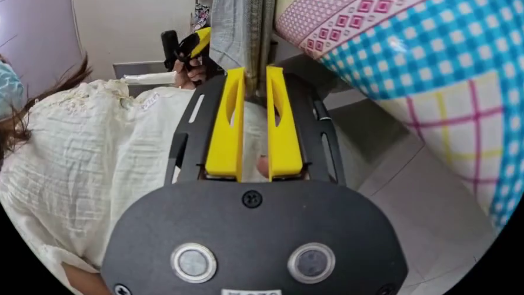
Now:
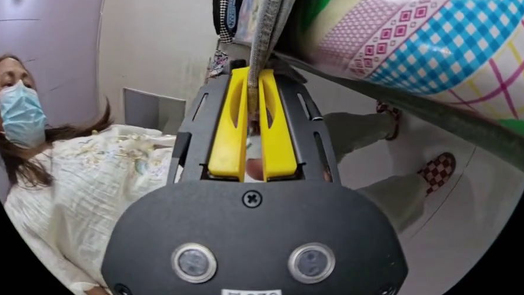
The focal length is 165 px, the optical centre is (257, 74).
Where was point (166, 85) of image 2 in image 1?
[152, 51]
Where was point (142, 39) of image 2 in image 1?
[117, 12]
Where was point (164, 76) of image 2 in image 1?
[148, 43]
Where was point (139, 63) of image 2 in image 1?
[121, 37]
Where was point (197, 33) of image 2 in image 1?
out of view
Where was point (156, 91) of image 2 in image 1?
[143, 60]
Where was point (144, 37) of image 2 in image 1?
[120, 9]
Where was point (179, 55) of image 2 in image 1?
[159, 18]
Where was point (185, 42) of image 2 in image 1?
[162, 3]
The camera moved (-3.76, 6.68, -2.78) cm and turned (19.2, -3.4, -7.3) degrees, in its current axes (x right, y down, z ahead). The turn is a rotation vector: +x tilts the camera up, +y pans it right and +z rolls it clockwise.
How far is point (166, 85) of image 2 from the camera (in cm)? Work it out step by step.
Match in image 1: (152, 51)
Lens distortion: too large to triangulate
Depth ≈ 291.0 cm
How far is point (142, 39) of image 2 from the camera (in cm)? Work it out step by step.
Match in image 1: (117, 12)
Lens distortion: too large to triangulate
Depth ≈ 256.4 cm
